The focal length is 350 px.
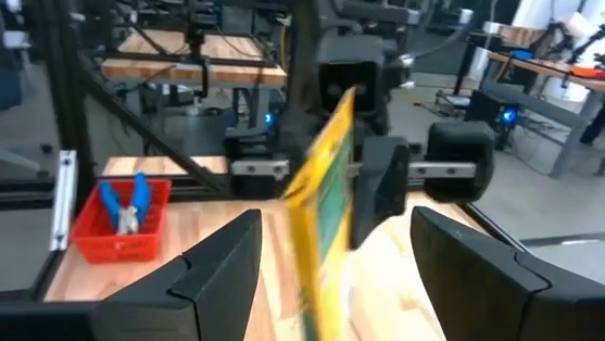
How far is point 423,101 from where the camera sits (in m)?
4.623

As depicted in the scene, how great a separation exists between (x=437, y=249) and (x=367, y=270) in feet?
1.587

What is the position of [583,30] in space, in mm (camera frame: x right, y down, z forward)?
(2556, -1267, 3108)

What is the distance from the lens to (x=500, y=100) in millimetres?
3320

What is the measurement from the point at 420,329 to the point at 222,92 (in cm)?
283.6

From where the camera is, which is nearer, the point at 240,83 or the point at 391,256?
the point at 391,256

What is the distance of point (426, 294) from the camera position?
51.8 centimetres

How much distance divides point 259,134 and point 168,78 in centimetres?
142.0

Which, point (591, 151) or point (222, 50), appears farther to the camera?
point (591, 151)

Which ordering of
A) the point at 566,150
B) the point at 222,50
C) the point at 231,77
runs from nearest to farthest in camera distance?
the point at 231,77
the point at 222,50
the point at 566,150

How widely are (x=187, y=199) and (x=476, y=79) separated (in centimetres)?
470.4

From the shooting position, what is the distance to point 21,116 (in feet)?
9.269

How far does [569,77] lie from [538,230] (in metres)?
1.445

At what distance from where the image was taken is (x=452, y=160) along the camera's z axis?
0.235 metres

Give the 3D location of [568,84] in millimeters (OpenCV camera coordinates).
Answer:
(2260, -733, 2914)

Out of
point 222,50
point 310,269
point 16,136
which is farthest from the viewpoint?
point 16,136

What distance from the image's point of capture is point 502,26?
3825mm

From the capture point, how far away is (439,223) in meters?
0.094

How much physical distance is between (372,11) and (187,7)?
1.450 m

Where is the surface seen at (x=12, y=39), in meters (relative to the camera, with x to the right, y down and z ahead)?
(-1.588, -0.717, 1.942)

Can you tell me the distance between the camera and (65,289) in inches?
18.02

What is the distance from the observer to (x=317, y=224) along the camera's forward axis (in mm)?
115

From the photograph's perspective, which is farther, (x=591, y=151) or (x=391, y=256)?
(x=591, y=151)
